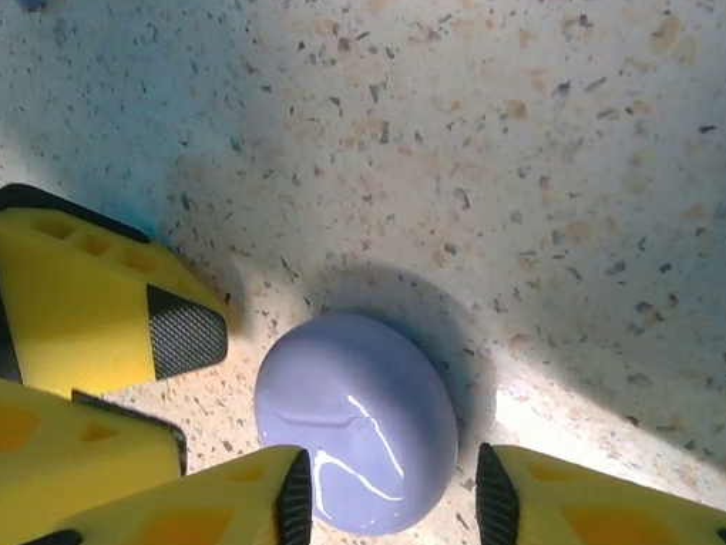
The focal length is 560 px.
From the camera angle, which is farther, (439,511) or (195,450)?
(195,450)

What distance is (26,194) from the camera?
0.492ft

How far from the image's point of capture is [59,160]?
0.19 m

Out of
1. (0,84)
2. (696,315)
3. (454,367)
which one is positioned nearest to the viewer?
(696,315)

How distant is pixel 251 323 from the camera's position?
0.15 m

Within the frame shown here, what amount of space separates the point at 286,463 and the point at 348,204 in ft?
0.20

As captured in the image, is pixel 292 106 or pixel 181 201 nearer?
pixel 292 106

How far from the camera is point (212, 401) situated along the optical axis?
17.1 centimetres

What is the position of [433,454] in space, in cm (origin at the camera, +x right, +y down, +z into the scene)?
(1.4, 3.5, 10.8)

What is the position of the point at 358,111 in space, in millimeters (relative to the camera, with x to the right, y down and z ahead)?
(-1, -34, 119)

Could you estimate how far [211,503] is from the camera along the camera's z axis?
0.07m

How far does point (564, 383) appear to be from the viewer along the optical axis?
0.346 ft

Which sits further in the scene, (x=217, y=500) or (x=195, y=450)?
(x=195, y=450)

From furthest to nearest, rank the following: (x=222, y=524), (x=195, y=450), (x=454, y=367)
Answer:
1. (x=195, y=450)
2. (x=454, y=367)
3. (x=222, y=524)

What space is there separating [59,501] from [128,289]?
6.0 centimetres

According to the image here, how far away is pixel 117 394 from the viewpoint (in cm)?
20.2

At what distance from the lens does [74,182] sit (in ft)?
0.62

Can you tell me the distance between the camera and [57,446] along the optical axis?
93 mm

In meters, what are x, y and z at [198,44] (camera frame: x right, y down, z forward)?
(-0.042, -0.058, 0.141)

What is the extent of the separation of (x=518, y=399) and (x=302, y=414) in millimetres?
45

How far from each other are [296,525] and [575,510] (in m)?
0.04

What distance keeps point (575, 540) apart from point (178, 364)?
0.12 m
